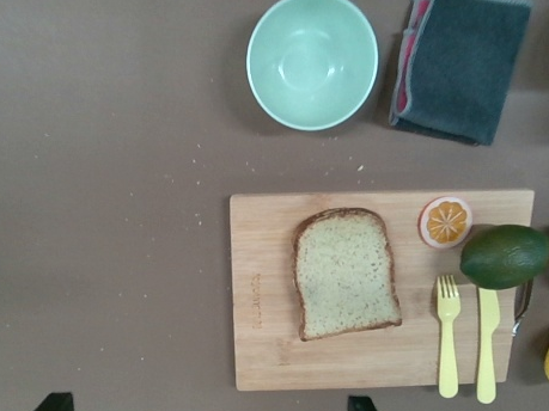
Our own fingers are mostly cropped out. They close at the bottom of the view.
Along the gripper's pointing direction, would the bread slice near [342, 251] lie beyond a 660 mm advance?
no

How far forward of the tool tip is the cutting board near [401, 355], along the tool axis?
37.2 cm

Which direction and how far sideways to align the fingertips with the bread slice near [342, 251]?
right: 11.6 cm

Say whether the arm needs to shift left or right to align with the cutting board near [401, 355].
right

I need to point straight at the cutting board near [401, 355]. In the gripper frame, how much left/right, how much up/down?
right: 19.9 cm and down: 12.4 cm

